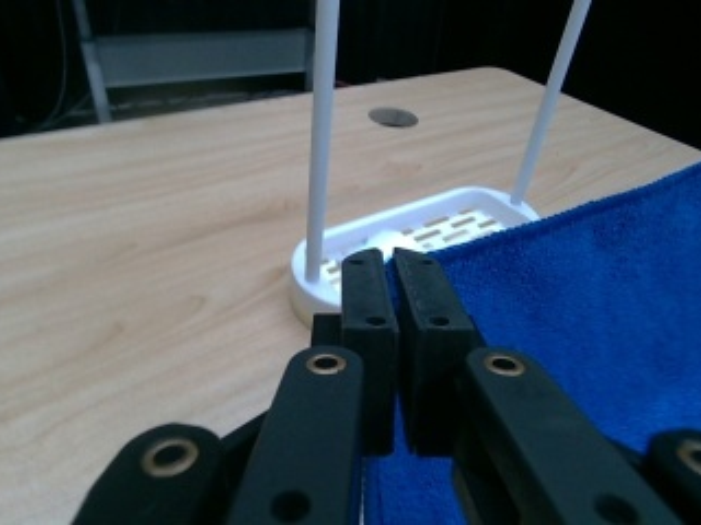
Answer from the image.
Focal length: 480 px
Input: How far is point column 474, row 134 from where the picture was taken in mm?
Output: The camera sees point column 474, row 134 at a depth of 459 mm.
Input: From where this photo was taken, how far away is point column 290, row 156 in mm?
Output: From the viewpoint of this photo, point column 290, row 156 is 388 mm away.
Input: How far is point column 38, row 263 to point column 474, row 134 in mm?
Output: From point column 38, row 263 to point column 474, row 134 it is 375 mm.
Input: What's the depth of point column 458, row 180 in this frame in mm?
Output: The distance between the lens and point column 458, row 180 is 384 mm.
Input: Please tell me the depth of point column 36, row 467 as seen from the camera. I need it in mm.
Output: Point column 36, row 467 appears at a camera distance of 177 mm.
